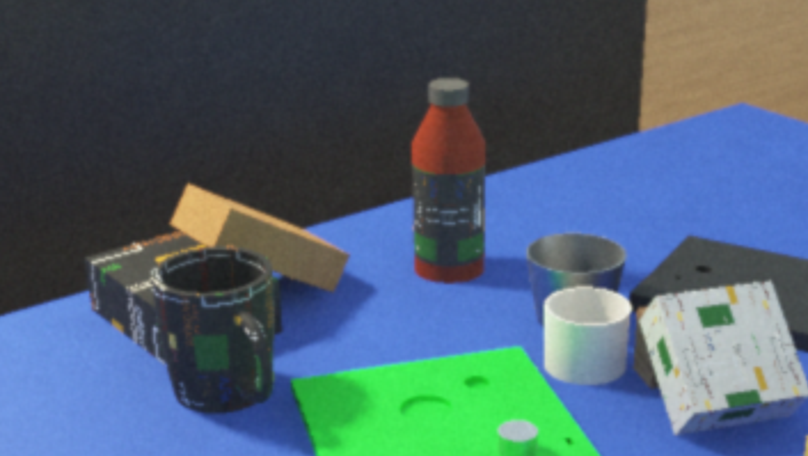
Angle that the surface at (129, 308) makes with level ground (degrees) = 89
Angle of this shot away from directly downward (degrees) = 67
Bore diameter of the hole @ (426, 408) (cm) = 3.5
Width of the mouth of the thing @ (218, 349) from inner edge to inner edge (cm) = 6.9
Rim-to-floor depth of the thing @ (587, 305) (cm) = 4.5
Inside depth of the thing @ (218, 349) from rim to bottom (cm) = 8.5
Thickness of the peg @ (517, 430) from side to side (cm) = 2.5
